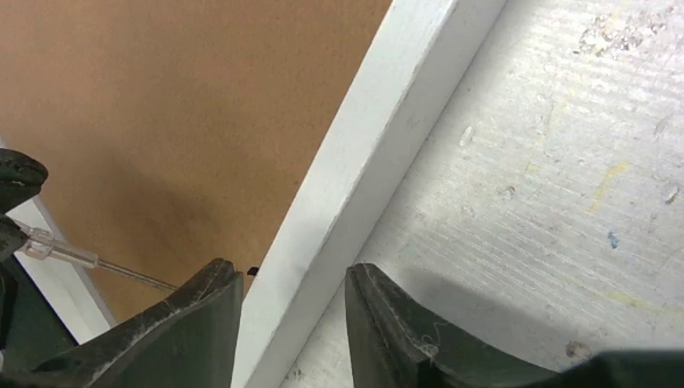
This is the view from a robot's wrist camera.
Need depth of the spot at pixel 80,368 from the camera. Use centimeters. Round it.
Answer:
The depth is 7 cm.
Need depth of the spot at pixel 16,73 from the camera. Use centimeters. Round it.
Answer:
The depth is 31 cm.
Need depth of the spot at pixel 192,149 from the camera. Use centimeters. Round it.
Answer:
The depth is 20 cm.
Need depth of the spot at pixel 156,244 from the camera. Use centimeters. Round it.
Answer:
The depth is 22 cm.
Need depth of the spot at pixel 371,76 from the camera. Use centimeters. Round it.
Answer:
The depth is 15 cm.
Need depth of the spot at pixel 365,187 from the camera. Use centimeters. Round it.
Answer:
The depth is 15 cm.
